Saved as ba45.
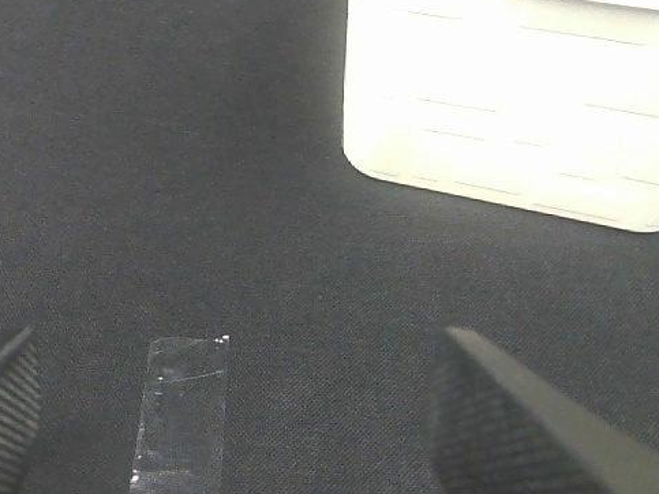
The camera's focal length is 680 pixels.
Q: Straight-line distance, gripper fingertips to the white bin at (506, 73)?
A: 295 millimeters
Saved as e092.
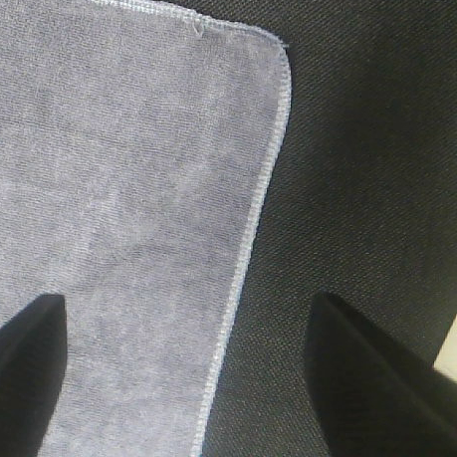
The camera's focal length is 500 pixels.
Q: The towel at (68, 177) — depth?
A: 247 millimeters
